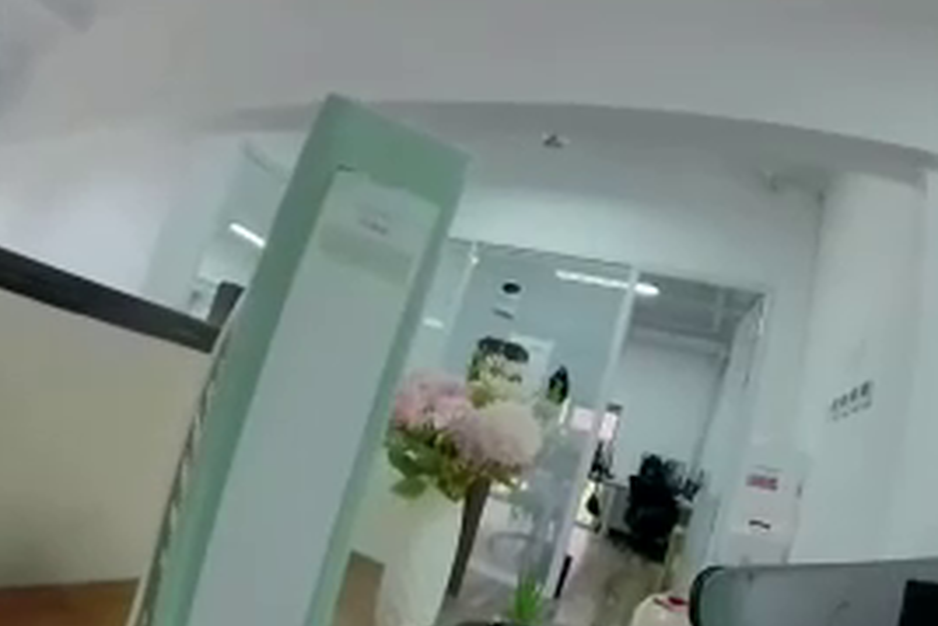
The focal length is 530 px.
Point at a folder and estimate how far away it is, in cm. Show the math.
Pixel: (306, 393)
Endpoints: (201, 390), (378, 444)
Size in the image = sqrt((378 - 201)^2 + (444 - 390)^2) = 185 px
Physical size ≈ 4.1 cm
Distance from the camera = focal length * physical size / size in the image = 530 * 4.1 / 185 = 11.7 cm
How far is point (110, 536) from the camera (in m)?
0.473
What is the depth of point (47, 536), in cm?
41.0
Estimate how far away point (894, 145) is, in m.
1.352
